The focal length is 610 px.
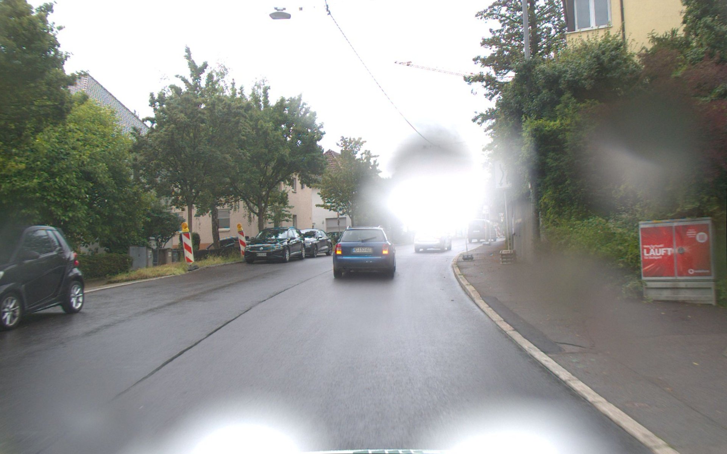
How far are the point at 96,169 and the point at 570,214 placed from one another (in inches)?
637

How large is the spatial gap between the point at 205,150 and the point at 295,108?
11400 millimetres

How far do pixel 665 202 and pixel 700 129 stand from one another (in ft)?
5.69

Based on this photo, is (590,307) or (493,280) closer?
(590,307)

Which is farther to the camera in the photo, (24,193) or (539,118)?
(24,193)

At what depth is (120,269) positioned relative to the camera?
25182 mm

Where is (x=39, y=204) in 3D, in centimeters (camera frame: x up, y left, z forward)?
(60, 1076, 1996)

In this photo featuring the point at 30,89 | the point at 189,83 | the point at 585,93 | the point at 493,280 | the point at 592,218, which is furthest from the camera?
the point at 189,83

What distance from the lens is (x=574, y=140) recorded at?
1378 centimetres

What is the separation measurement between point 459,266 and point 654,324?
12224 millimetres

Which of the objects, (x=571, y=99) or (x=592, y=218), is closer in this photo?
(x=592, y=218)

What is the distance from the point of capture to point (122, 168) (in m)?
23.9

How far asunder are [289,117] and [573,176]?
2052 centimetres

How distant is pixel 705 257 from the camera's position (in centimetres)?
1014

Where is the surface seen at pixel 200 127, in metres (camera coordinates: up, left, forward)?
(3.66, 6.75, 24.48)

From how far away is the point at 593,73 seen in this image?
14753 mm

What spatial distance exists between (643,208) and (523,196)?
319 inches

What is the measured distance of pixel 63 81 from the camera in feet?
38.7

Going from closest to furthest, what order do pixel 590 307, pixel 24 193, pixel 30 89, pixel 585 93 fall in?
pixel 590 307 → pixel 30 89 → pixel 585 93 → pixel 24 193

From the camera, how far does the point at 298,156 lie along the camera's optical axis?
1251 inches

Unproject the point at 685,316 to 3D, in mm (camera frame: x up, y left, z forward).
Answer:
(-1297, -4623, 8949)

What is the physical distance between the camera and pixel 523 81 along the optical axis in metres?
16.7

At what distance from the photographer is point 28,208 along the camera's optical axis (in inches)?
781
